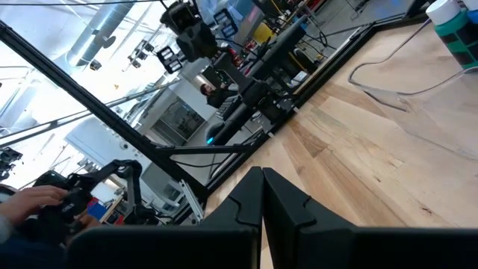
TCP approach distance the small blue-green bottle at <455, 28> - 22 cm
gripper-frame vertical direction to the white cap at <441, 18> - Up
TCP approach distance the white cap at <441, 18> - 23 cm
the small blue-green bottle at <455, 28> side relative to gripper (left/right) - Right
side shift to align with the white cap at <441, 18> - 23 cm to the right
